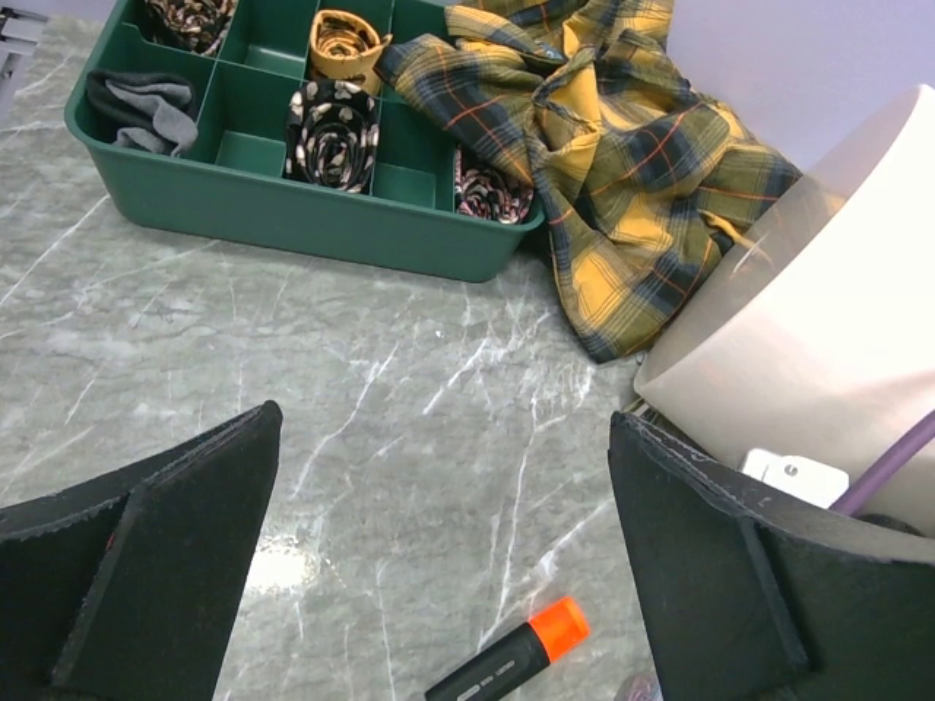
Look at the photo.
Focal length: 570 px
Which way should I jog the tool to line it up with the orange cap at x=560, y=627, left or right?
right
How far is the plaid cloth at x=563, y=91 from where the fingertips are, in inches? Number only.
13.6
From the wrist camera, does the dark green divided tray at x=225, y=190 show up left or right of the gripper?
left
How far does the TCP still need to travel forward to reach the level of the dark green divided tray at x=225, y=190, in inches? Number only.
8.9
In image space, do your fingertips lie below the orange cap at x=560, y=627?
no
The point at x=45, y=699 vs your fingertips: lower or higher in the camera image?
lower
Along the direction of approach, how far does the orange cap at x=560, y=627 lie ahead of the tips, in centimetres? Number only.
1.2
